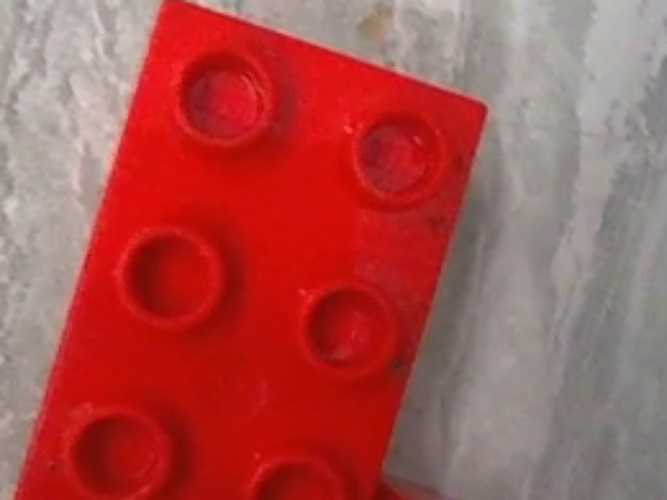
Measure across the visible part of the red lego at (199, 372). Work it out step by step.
Actual span: about 3.0 cm
Endpoints: (65, 332), (392, 430)
Span in the image = sqrt((392 - 65)^2 + (430 - 332)^2) = 341 px
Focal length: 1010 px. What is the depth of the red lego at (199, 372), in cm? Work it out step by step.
Distance from the camera = focal length * actual span / span in the image = 1010 * 3.0 / 341 = 8.9 cm
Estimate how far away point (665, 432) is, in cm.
12.0
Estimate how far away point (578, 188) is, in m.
0.117
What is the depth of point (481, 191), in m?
0.115
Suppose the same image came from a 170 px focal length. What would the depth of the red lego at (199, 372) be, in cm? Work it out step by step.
Distance from the camera = focal length * actual span / span in the image = 170 * 3.0 / 341 = 1.5 cm
